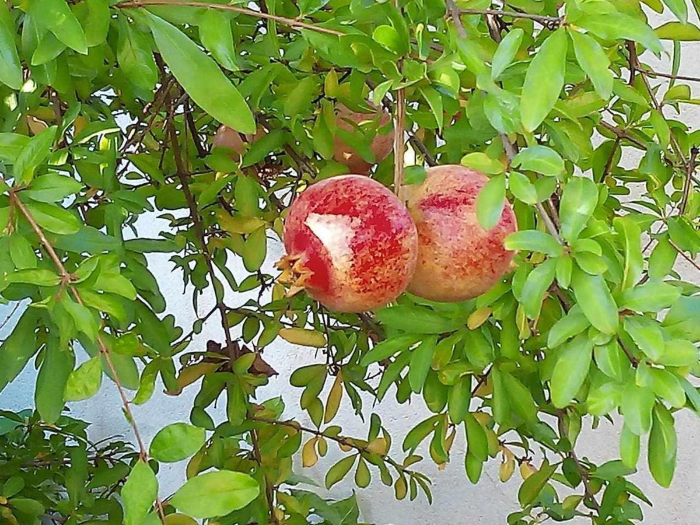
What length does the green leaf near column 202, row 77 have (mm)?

81 mm.

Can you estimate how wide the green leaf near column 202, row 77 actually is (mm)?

Roughly 21 mm.

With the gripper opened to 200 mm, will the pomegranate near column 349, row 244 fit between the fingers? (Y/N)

Y.

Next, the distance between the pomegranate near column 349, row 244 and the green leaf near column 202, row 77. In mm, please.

That's roughly 113 mm.

